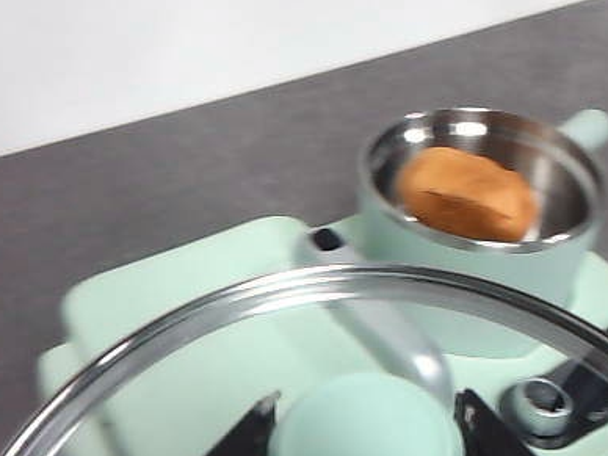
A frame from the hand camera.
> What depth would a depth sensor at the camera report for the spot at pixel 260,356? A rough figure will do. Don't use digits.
Nineteen centimetres.
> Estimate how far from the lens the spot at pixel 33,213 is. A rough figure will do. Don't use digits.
Sixty-six centimetres.
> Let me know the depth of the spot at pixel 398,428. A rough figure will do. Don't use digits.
Eleven centimetres.
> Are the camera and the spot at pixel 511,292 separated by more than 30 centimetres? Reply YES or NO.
NO.
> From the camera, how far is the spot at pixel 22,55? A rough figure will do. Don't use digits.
Sixty-eight centimetres.
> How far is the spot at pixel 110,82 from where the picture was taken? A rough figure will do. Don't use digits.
Seventy-four centimetres.
